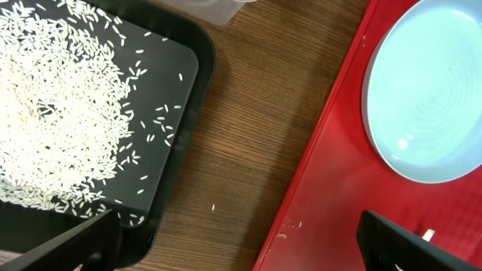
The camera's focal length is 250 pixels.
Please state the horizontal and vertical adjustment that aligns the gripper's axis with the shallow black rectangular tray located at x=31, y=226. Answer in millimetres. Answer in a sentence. In the gripper frame, pointing the fingers straight at the shallow black rectangular tray located at x=31, y=226 calls for a shift of 162 millimeters left and 72 millimeters down.
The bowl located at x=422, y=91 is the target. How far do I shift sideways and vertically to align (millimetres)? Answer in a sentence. Move 184 millimeters right and 5 millimeters up to align with the bowl.
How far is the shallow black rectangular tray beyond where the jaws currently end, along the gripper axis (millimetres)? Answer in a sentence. I'd say 66 millimeters.
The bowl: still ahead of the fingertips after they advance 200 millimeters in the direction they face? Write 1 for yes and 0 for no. 0
